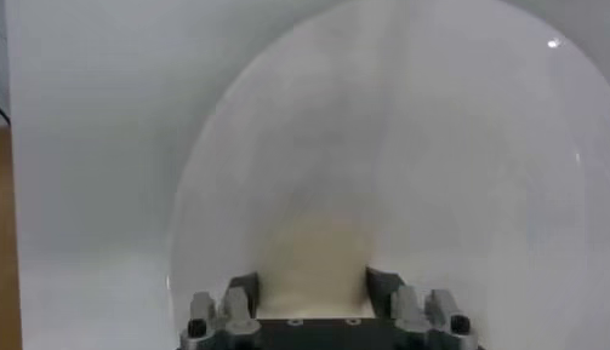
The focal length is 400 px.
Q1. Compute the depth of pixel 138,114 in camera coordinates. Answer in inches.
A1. 9

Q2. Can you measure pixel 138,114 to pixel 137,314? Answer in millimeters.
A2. 112

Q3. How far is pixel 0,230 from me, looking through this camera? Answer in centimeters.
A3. 82

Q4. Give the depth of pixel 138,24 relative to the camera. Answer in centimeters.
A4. 22

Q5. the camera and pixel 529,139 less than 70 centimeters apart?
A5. yes

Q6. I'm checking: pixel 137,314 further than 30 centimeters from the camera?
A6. no

